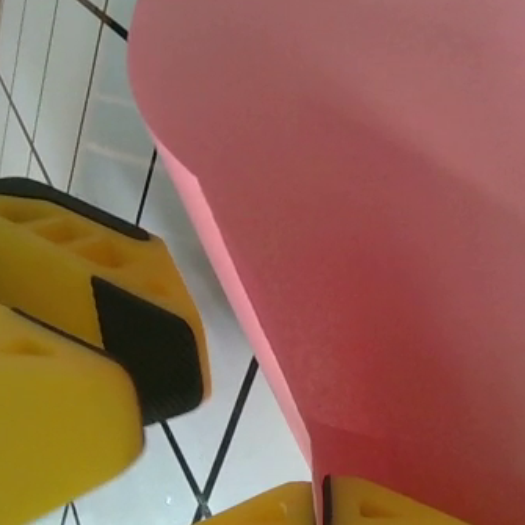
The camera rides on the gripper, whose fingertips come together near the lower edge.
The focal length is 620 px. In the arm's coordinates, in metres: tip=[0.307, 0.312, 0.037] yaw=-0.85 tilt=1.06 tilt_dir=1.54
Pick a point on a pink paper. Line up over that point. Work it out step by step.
Pink paper: pixel (369, 119)
Going straight down, the gripper lands at: (444, 496)
Error right in the image: about -0.002 m
Error up in the image: about 0.069 m
Image right, in the arm's axes = (cos(yaw), sin(yaw)) = (cos(-0.85), sin(-0.85)) = (0.660, -0.751)
Image up, in the arm's axes = (-sin(yaw), cos(yaw)) = (0.751, 0.660)
Move = error right * image right + error up * image up = -0.002 * (0.660, -0.751) + 0.069 * (0.751, 0.660) = (0.050, 0.047) m
Goal = tip + move = (0.307, 0.312) + (0.050, 0.047) = (0.357, 0.359) m
Length of the move = sqrt(0.050^2 + 0.047^2) = 0.069 m
Lined up before moving (within 0.02 m)? 0.069 >= 0.02, so no
